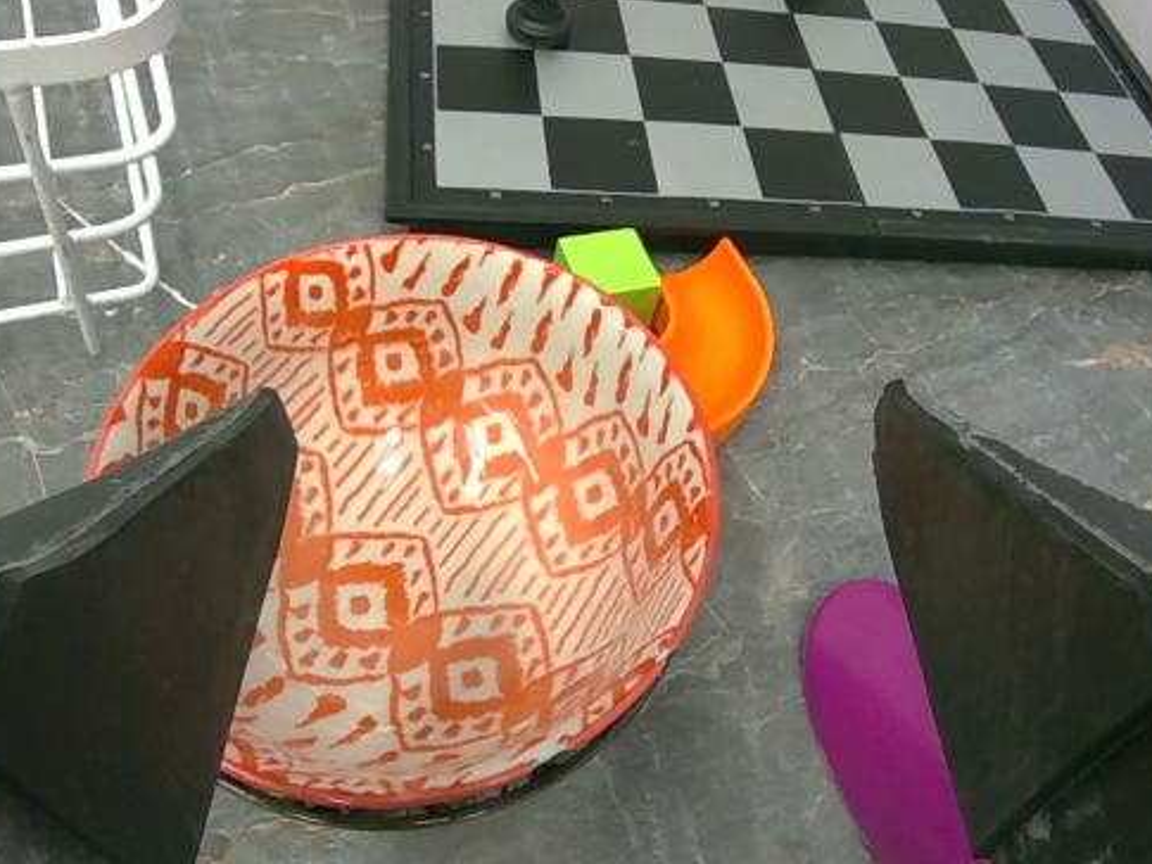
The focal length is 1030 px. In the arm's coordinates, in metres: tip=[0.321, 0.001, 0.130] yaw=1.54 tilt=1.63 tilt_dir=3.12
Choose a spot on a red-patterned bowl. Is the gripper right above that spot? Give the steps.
Red-patterned bowl: pixel (488, 589)
Spot straight below the gripper: (511, 654)
Error right in the picture: about -0.005 m
Error up in the picture: about 0.016 m
Picture right, in the arm's axes = (cos(yaw), sin(yaw)) = (cos(1.54), sin(1.54)) = (0.031, 1.000)
Picture up, in the arm's axes = (-sin(yaw), cos(yaw)) = (-1.000, 0.031)
Move = error right * picture right + error up * picture up = -0.005 * (0.031, 1.000) + 0.016 * (-1.000, 0.031) = (-0.016, -0.005) m
Goal = tip + move = (0.321, 0.001) + (-0.016, -0.005) = (0.305, -0.004) m
Length of the move = sqrt((-0.016)^2 + (-0.005)^2) = 0.017 m
Lined up (within 0.02 m)? 0.017 < 0.02, so yes
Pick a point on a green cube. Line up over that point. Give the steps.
Green cube: pixel (606, 257)
Spot straight below the gripper: (511, 654)
Error right in the picture: about 0.022 m
Error up in the picture: about 0.125 m
Picture right, in the arm's axes = (cos(yaw), sin(yaw)) = (cos(1.54), sin(1.54)) = (0.031, 1.000)
Picture up, in the arm's axes = (-sin(yaw), cos(yaw)) = (-1.000, 0.031)
Move = error right * picture right + error up * picture up = 0.022 * (0.031, 1.000) + 0.125 * (-1.000, 0.031) = (-0.124, 0.026) m
Goal = tip + move = (0.321, 0.001) + (-0.124, 0.026) = (0.197, 0.027) m
Length of the move = sqrt((-0.124)^2 + 0.026^2) = 0.127 m
Already lined up (within 0.02 m)? 0.127 >= 0.02, so no
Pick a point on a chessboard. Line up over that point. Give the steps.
Chessboard: pixel (894, 103)
Spot straight below the gripper: (511, 654)
Error right in the picture: about 0.132 m
Error up in the picture: about 0.224 m
Picture right, in the arm's axes = (cos(yaw), sin(yaw)) = (cos(1.54), sin(1.54)) = (0.031, 1.000)
Picture up, in the arm's axes = (-sin(yaw), cos(yaw)) = (-1.000, 0.031)
Move = error right * picture right + error up * picture up = 0.132 * (0.031, 1.000) + 0.224 * (-1.000, 0.031) = (-0.220, 0.139) m
Goal = tip + move = (0.321, 0.001) + (-0.220, 0.139) = (0.101, 0.140) m
Length of the move = sqrt((-0.220)^2 + 0.139^2) = 0.260 m
Already lined up (within 0.02 m)? 0.260 >= 0.02, so no
